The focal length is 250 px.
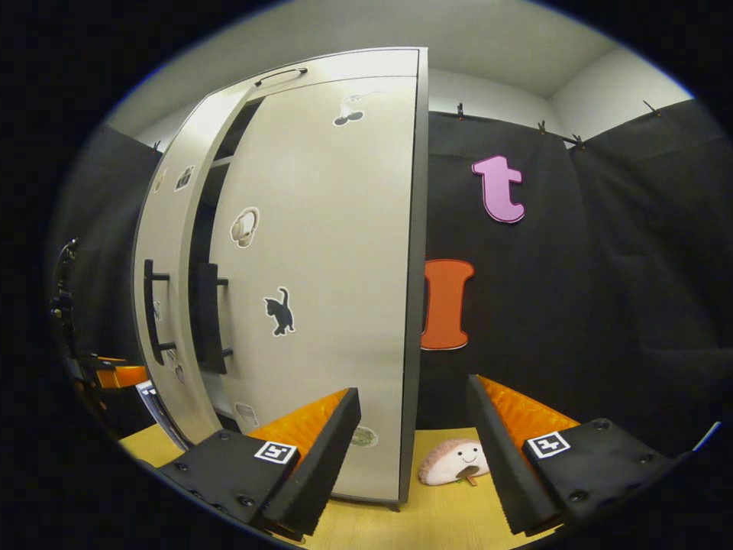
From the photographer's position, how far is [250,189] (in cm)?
24.6

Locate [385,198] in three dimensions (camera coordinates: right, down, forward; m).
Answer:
(0.017, -0.084, 0.227)

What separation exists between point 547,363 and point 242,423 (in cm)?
88.6

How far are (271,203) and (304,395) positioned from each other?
0.782 feet

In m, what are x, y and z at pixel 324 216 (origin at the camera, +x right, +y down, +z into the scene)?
(-0.042, -0.065, 0.233)

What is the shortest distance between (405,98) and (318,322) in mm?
315

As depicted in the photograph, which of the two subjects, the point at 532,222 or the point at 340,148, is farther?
the point at 532,222

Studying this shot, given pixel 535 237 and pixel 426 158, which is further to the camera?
pixel 535 237

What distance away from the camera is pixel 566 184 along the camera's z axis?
2.042 ft

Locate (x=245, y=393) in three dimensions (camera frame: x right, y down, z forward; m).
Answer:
(-0.159, 0.163, 0.245)

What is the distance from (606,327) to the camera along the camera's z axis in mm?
492

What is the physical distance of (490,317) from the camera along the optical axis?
0.658 metres

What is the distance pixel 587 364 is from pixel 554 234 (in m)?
0.557

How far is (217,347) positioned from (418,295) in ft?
0.719

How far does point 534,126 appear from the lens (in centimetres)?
71.8

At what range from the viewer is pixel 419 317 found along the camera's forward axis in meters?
0.227

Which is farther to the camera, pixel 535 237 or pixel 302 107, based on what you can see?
pixel 535 237

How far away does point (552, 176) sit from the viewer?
632 millimetres

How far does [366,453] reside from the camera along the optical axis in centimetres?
23.1

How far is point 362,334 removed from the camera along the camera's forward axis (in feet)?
0.753

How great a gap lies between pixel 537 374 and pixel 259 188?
37.24 inches
